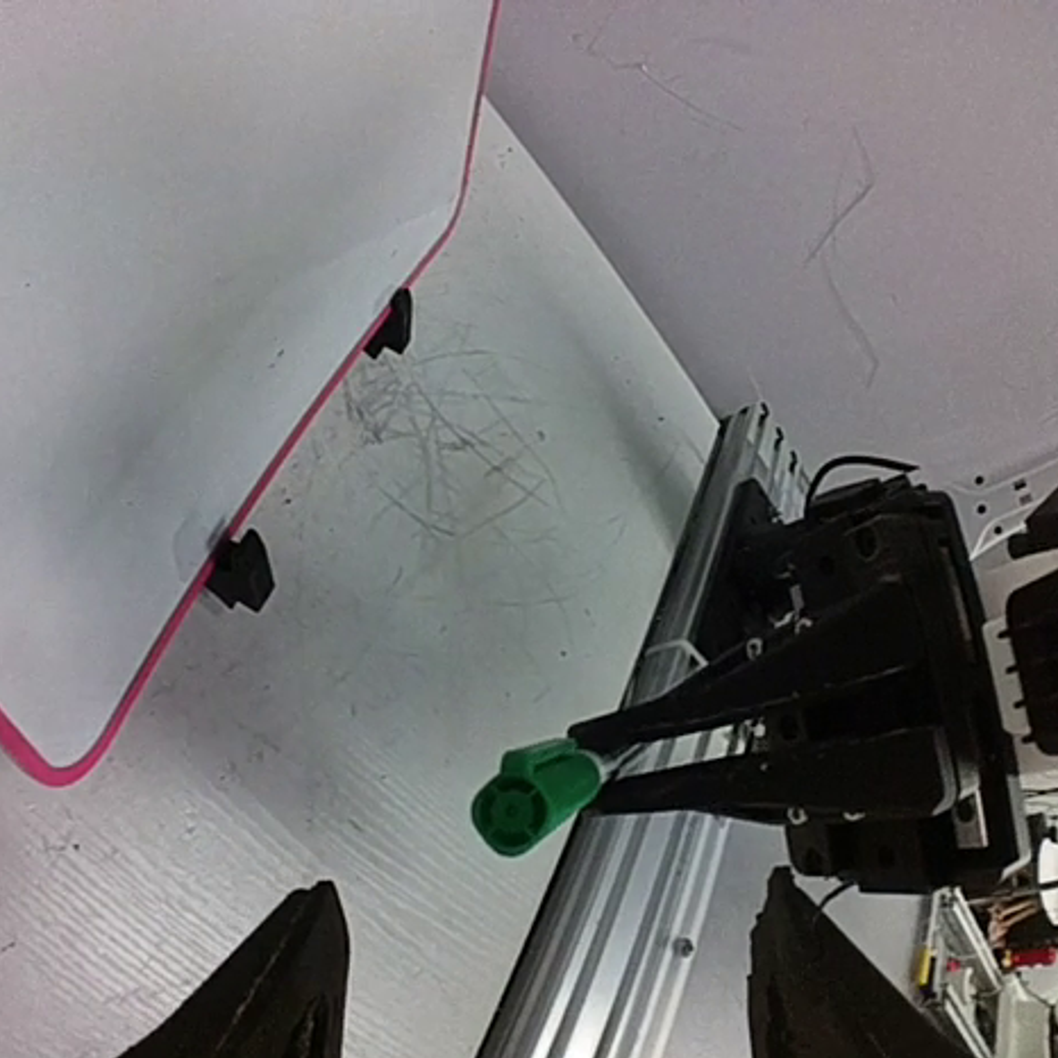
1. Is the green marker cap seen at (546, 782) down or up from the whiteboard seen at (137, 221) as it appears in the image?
down
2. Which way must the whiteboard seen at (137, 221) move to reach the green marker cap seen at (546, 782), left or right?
right
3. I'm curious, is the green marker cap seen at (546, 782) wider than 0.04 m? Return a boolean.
false
